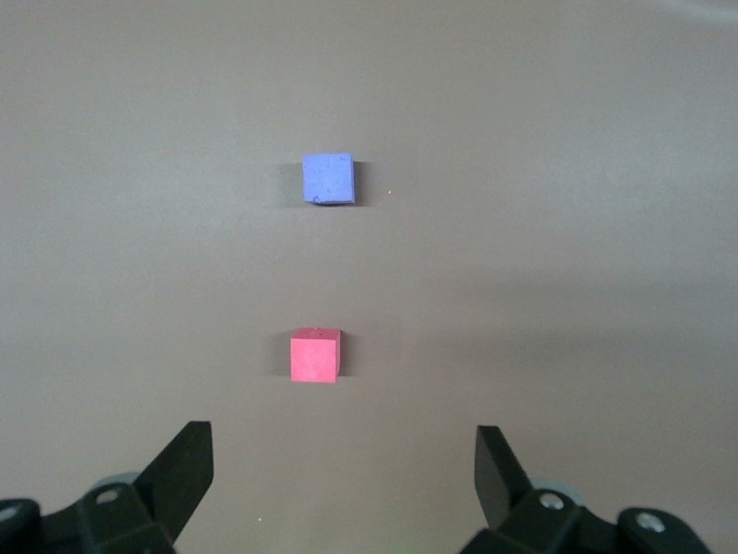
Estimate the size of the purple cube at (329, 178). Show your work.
Physical size ≈ 6.2 cm
Endpoints: (303, 178), (353, 178)
Apparent size = 353 - 303 = 50 px
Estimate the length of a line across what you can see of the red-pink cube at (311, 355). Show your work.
Physical size ≈ 6.4 cm
Endpoints: (291, 355), (339, 355)
Apparent size = 339 - 291 = 48 px
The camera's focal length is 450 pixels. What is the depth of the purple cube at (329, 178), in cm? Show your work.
Distance = focal length * physical size / apparent size = 450 * 6.2 / 50 = 55.8 cm
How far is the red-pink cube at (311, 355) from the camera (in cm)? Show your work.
Distance = focal length * physical size / apparent size = 450 * 6.4 / 48 = 60.0 cm
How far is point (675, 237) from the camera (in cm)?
61.9
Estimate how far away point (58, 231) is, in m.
0.635
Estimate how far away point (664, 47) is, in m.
0.589
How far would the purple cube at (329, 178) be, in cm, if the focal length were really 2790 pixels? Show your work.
Distance = focal length * physical size / apparent size = 2790 * 6.2 / 50 = 346.0 cm
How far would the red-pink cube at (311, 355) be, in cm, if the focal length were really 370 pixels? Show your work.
Distance = focal length * physical size / apparent size = 370 * 6.4 / 48 = 49.3 cm
